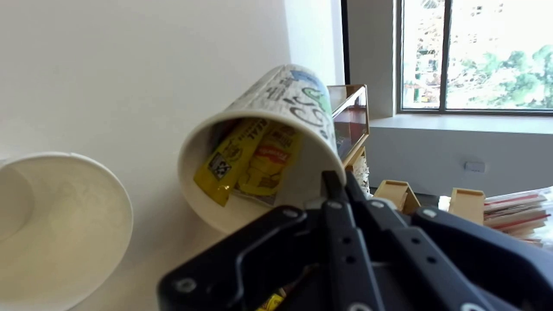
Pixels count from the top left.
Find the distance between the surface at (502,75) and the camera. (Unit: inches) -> ~91.1 inches
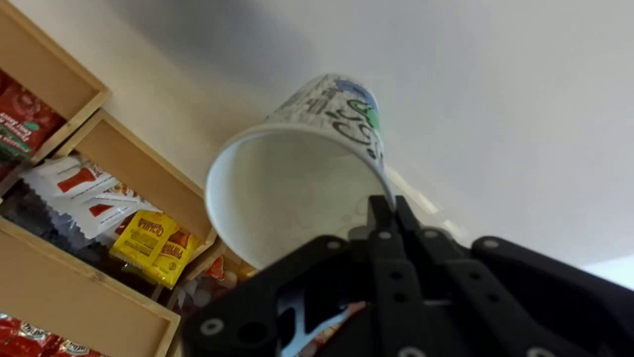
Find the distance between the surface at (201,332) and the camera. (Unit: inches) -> ~3.3 inches
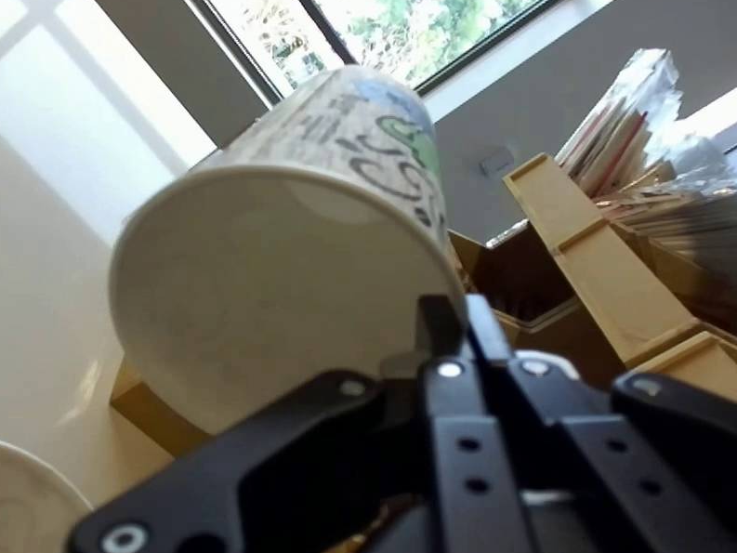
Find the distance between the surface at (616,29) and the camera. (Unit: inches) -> ~92.9 inches
